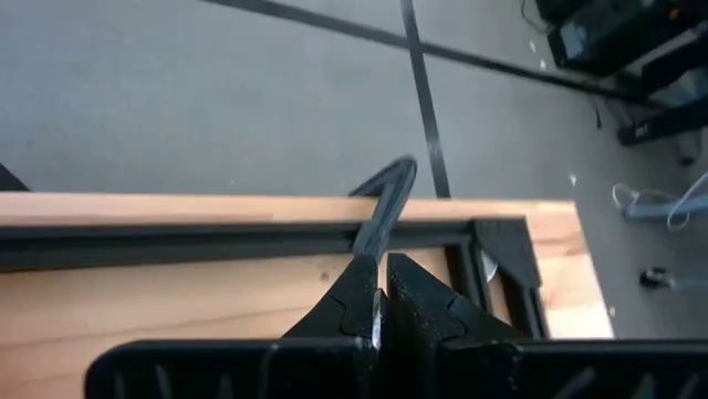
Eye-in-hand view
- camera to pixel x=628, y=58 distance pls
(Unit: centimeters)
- 217.8 centimeters
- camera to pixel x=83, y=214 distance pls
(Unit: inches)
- 7.8 inches
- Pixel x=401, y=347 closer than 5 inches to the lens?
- Yes
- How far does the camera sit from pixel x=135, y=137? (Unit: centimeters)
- 103.5 centimeters
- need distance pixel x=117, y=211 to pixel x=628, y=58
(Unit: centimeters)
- 283.8 centimeters
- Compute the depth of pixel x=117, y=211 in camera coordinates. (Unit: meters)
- 0.205 meters
